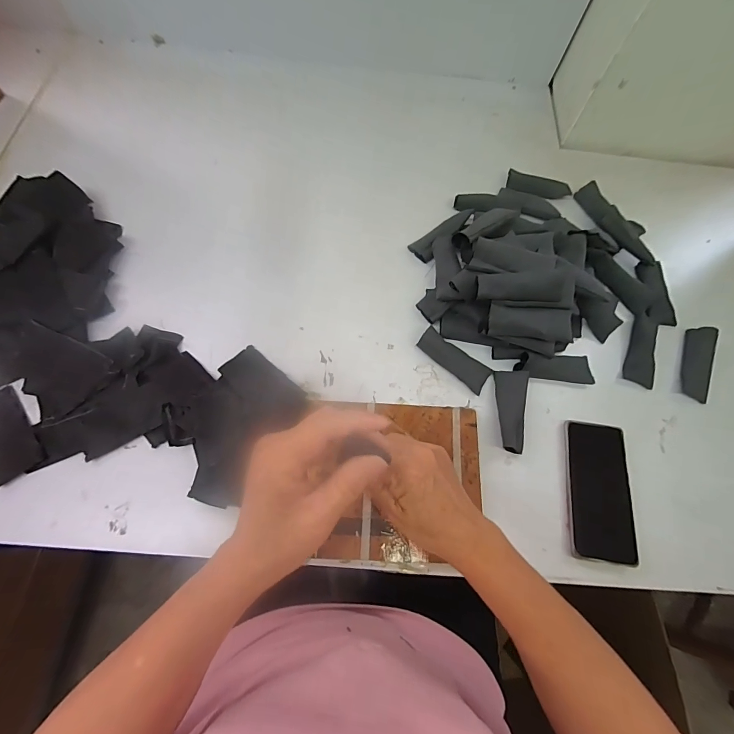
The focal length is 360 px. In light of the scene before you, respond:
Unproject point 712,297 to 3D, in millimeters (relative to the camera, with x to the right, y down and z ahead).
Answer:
(572, -116, 591)

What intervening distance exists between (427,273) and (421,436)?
0.814 feet

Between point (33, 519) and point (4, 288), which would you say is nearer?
point (33, 519)

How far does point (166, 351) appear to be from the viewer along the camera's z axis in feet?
1.527

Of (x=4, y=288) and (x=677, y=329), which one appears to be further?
(x=677, y=329)

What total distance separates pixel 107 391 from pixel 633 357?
70.7 centimetres

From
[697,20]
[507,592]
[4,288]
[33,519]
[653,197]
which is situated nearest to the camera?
[507,592]

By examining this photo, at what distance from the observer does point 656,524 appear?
435 mm

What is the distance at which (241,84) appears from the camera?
0.695 meters

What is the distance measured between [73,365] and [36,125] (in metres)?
0.486

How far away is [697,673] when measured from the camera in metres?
1.031

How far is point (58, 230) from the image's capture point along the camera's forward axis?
49.0cm

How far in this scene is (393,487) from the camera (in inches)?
10.61

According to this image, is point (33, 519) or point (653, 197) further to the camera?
point (653, 197)

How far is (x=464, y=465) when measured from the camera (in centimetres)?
43.5

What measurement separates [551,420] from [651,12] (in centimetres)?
56.8

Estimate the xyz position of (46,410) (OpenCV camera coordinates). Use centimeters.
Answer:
(-39.6, 5.4, 44.1)

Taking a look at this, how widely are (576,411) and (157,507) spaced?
0.538 meters

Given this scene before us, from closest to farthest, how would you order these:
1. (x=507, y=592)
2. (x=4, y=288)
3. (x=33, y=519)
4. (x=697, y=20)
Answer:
(x=507, y=592) < (x=33, y=519) < (x=4, y=288) < (x=697, y=20)

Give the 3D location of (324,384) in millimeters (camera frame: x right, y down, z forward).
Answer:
(-57, 24, 474)

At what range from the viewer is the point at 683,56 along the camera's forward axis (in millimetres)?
530

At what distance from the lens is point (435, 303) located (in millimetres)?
507

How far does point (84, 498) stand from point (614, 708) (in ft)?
1.730
